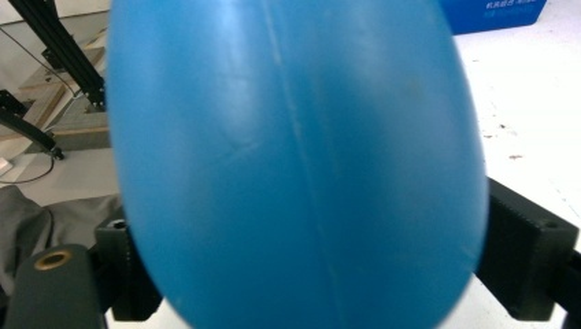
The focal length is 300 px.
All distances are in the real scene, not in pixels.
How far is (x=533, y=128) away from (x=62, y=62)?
1.64 metres

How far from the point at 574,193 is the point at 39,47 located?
8.648 feet

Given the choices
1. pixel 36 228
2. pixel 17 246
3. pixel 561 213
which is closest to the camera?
pixel 561 213

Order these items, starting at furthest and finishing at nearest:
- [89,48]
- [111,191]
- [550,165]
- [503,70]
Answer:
1. [89,48]
2. [111,191]
3. [503,70]
4. [550,165]

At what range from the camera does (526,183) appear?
0.646 feet

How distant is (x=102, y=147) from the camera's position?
1340 millimetres

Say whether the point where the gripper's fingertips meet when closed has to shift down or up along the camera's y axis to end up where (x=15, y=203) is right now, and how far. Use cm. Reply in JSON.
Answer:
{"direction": "down", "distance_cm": 4.0}

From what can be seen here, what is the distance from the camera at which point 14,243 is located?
0.33 meters

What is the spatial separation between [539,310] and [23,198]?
19.43 inches

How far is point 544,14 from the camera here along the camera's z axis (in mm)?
325

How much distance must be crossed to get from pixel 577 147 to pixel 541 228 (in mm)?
211

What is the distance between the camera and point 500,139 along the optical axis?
224 millimetres

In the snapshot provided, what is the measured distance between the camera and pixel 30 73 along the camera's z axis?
1.84m

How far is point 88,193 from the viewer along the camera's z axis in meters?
1.17

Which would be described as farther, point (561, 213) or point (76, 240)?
point (76, 240)

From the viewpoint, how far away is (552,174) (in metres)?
0.20

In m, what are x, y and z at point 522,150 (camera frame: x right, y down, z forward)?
(0.169, -0.010, 0.214)

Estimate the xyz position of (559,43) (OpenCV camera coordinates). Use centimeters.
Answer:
(26.2, -11.7, 28.8)

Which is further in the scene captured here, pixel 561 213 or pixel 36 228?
pixel 36 228

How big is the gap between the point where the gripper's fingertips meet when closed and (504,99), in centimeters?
22.9

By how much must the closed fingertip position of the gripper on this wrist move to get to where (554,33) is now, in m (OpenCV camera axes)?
(0.258, -0.138, 0.186)

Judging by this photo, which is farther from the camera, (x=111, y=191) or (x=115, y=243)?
(x=111, y=191)

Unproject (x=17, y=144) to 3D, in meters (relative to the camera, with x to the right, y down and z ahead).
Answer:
(-1.324, -0.095, 1.435)

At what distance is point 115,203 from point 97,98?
1328 millimetres

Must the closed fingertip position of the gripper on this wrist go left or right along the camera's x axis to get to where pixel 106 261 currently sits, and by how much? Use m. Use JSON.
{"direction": "left", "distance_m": 0.052}

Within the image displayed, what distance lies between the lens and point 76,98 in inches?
61.98

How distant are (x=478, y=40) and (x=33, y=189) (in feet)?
5.18
